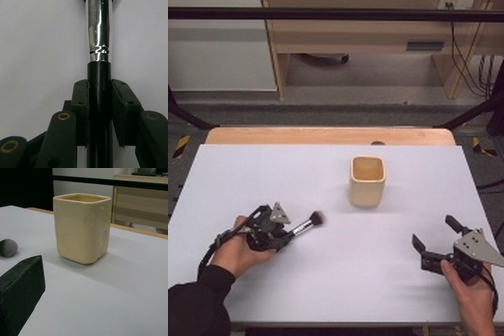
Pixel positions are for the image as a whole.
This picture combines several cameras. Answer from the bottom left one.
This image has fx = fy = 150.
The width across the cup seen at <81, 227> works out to 9.6 cm.
